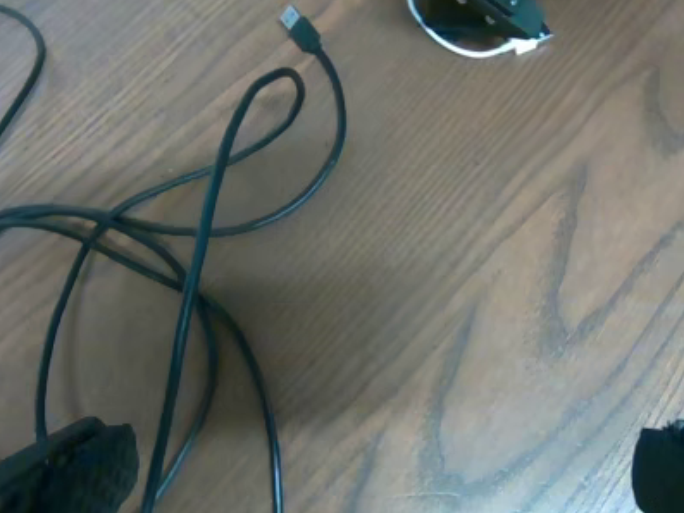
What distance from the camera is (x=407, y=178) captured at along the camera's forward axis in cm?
32.9

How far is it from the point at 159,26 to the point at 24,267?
7.21 inches

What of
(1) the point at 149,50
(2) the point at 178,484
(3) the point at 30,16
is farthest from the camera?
(3) the point at 30,16

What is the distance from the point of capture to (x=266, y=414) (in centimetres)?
29.5

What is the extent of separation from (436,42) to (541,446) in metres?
0.253

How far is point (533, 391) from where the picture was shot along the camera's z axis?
27.9cm

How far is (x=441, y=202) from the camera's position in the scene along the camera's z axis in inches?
12.65

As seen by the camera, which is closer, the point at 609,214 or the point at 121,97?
the point at 609,214

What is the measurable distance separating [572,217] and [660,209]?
0.163 feet

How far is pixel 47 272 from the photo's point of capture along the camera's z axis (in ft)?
1.121

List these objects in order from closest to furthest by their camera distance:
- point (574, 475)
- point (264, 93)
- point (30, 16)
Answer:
point (574, 475), point (264, 93), point (30, 16)

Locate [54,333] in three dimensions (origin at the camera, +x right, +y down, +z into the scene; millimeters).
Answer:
(-161, 43, 327)

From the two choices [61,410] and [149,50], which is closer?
[61,410]

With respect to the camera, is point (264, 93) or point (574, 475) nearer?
point (574, 475)

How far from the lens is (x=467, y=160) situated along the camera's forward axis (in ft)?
1.075

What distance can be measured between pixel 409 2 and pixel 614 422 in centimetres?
28.8

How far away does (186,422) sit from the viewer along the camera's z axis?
30.1cm

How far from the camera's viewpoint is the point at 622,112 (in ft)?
1.062

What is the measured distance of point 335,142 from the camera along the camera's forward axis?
34.4 cm

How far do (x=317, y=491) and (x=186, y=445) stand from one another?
0.237ft

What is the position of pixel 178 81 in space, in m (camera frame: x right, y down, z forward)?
(-0.107, -0.115, 0.376)

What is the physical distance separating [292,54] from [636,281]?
25.5 cm

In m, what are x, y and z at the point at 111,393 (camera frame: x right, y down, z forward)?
(-0.124, 0.074, 0.311)
